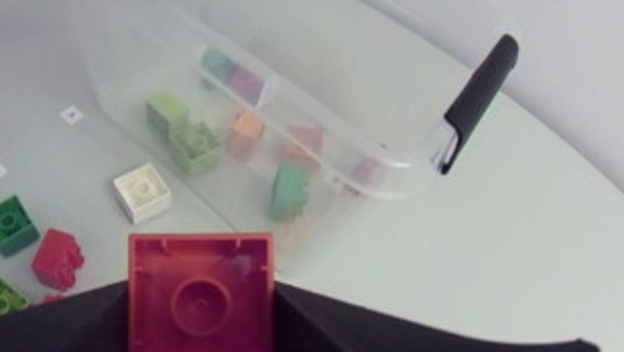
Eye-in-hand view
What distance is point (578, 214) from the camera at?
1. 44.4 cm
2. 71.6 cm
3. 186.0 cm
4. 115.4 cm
1
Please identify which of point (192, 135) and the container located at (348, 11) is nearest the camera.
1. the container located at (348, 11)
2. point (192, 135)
2
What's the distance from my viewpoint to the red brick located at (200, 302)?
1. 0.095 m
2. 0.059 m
1
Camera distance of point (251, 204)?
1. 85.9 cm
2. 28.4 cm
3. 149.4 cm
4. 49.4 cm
2
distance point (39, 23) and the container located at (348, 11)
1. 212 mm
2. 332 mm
2
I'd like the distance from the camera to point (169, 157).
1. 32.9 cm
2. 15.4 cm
1
